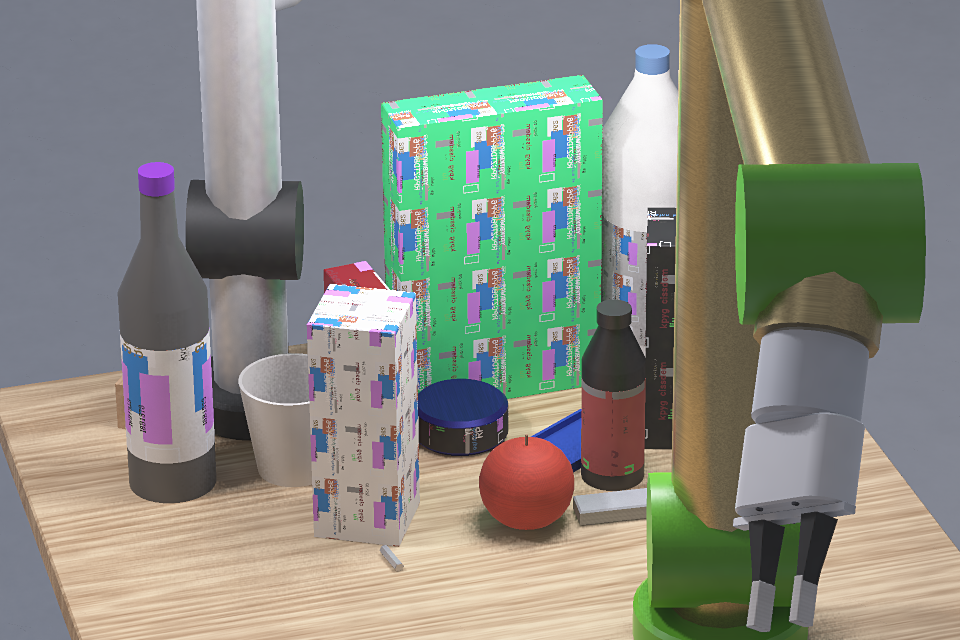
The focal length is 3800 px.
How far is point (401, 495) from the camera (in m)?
3.189
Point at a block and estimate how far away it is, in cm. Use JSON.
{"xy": [611, 506], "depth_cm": 322.9}
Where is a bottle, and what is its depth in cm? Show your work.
Pixel: (613, 402)
Edge pixels: (613, 299), (613, 490)
Size in the image = 490 - 299 = 191 px
True size ≈ 17.1 cm
Distance from the camera = focal length · true size / size in the image = 3800 · 17.1 / 191 = 340.2 cm
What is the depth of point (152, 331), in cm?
318.8
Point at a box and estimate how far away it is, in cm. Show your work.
Pixel: (364, 414)
Edge pixels: (361, 287), (365, 542)
Size in the image = √((365 - 361)² + (542 - 287)²) = 255 px
True size ≈ 21.9 cm
Distance from the camera = focal length · true size / size in the image = 3800 · 21.9 / 255 = 326.4 cm
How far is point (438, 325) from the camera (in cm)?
336.4
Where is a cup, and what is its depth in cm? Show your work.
Pixel: (279, 417)
Edge pixels: (272, 356), (277, 484)
Size in the image = √((277 - 272)² + (484 - 356)²) = 128 px
True size ≈ 11.3 cm
Distance from the camera = focal length · true size / size in the image = 3800 · 11.3 / 128 = 335.5 cm
